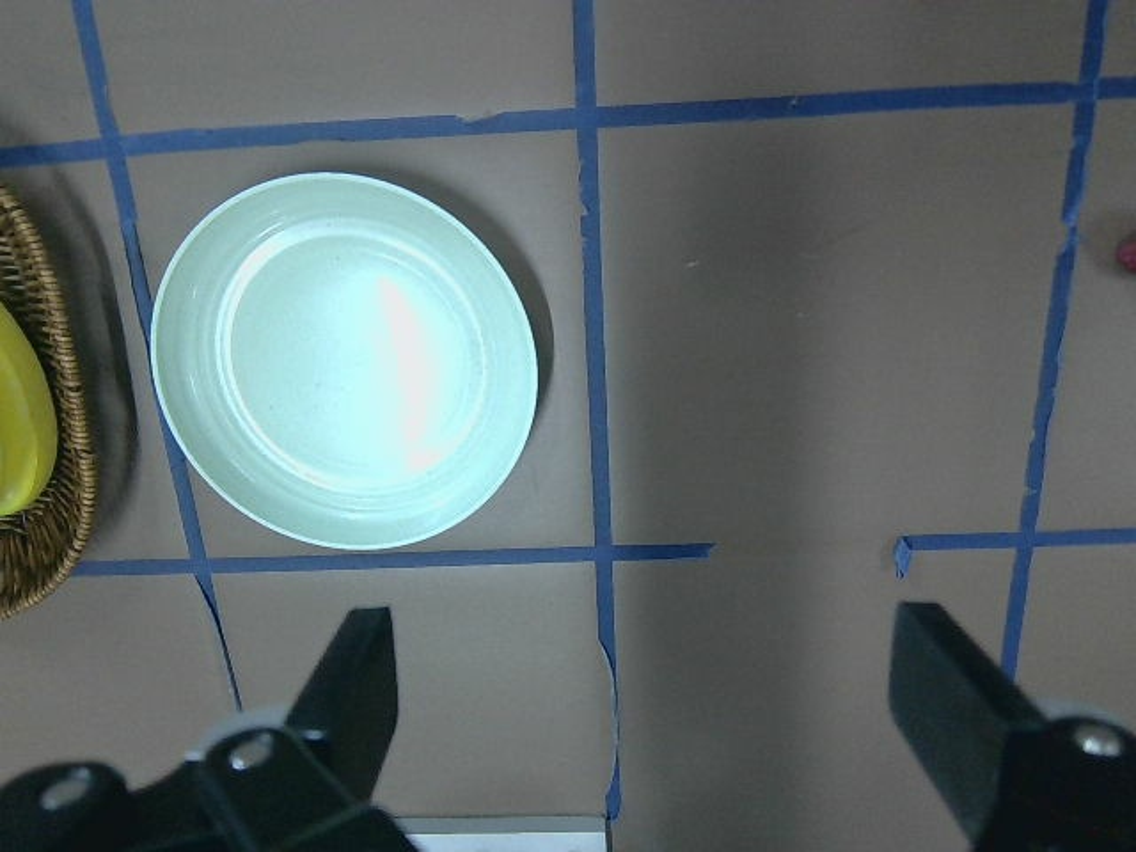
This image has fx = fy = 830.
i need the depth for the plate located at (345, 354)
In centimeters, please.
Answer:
~44.1 cm
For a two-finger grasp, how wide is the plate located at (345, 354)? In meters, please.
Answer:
~0.197 m
